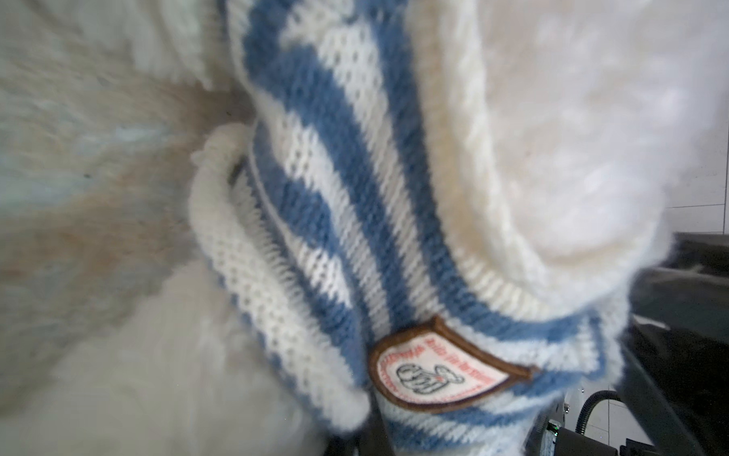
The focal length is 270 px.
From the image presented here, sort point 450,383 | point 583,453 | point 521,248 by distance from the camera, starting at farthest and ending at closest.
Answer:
1. point 583,453
2. point 450,383
3. point 521,248

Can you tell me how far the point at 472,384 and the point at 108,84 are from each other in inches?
4.42

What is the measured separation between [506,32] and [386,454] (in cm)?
8.3

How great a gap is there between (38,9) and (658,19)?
0.373ft

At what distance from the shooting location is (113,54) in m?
0.06

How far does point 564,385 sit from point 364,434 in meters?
0.05

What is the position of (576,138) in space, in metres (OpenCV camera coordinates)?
(0.037, -0.014, 0.049)

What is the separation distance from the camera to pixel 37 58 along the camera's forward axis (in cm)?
5.5

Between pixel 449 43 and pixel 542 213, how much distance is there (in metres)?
0.03

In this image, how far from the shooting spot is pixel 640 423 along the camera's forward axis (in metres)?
0.08

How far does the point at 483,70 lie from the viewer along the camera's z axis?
1.86 inches

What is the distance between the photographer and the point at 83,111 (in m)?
0.06

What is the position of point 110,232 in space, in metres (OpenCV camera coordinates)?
(-0.060, 0.001, 0.062)

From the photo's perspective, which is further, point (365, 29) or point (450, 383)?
point (450, 383)

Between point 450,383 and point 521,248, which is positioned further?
point 450,383

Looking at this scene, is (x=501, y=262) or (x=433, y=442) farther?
(x=433, y=442)

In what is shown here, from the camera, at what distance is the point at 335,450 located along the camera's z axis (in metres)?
0.06

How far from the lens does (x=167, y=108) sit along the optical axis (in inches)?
2.75

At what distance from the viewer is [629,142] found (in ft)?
0.17

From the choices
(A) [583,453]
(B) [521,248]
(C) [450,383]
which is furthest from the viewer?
(A) [583,453]

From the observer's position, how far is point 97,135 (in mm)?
61

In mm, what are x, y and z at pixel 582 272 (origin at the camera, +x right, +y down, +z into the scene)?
(43, 9, 55)

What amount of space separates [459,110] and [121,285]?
0.08 metres
